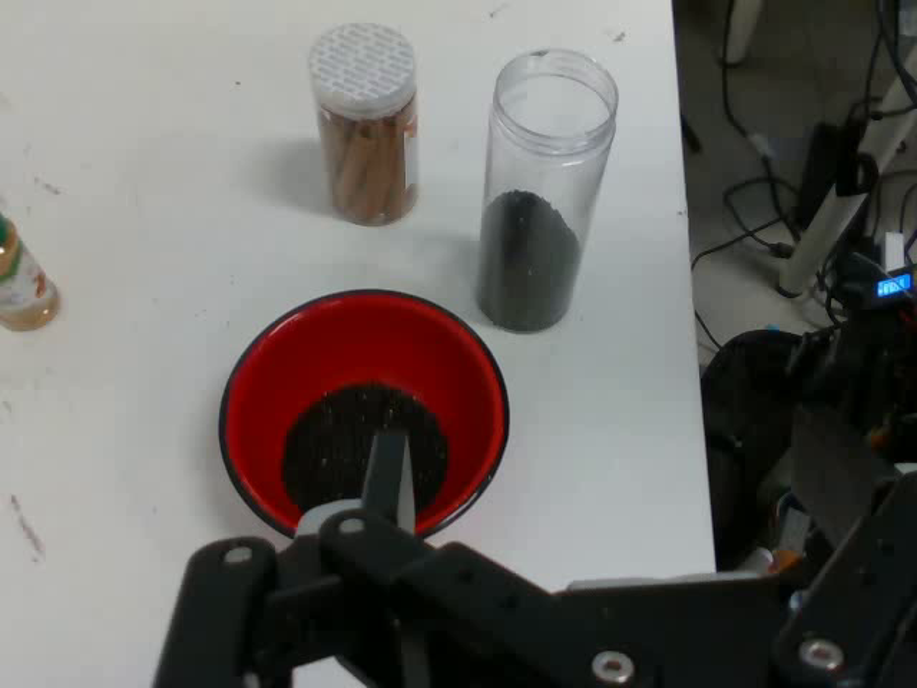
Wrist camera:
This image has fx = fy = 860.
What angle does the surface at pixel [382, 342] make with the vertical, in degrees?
24°
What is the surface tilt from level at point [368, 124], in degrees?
87°
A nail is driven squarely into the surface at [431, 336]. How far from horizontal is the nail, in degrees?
20°
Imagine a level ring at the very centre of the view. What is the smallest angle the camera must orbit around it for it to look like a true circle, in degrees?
30°
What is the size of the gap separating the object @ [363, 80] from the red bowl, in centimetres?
9 cm
